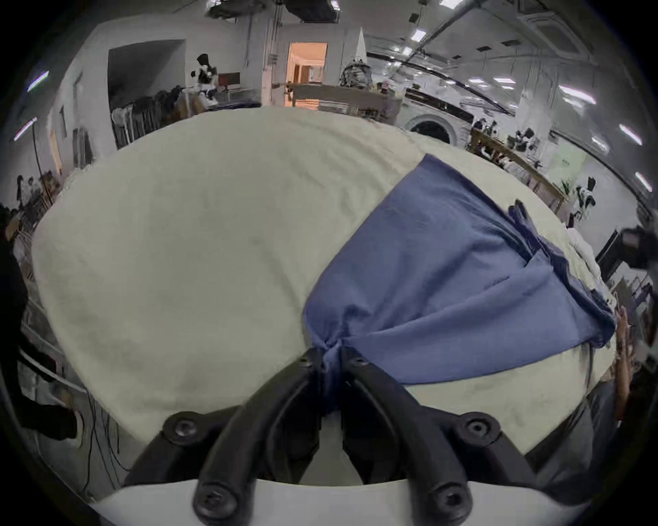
[request] The spot at pixel 362,94 is how far from the camera?
(A) 110cm
(B) 55cm
[reply] (A) 110cm
[request] Estimate the distance between the camera and the spot at pixel 297,97.
(A) 125cm
(B) 82cm
[reply] (A) 125cm
[request] What distance is the spot at pixel 478,137 from the camera at?
(A) 105cm
(B) 60cm
[reply] (A) 105cm
[request] Please report the distance between the lens and the spot at pixel 452,120.
(A) 57cm
(B) 101cm
[reply] (B) 101cm
[request] How far apart, point to point, are the spot at pixel 478,137 and the spot at pixel 380,102?
(A) 127cm
(B) 85cm
[reply] (B) 85cm
[request] Tell me the distance from the viewpoint to the spot at pixel 380,102.
(A) 114cm
(B) 67cm
[reply] (A) 114cm
[request] Depth estimate for the spot at pixel 469,116, please.
(A) 54cm
(B) 95cm
[reply] (B) 95cm
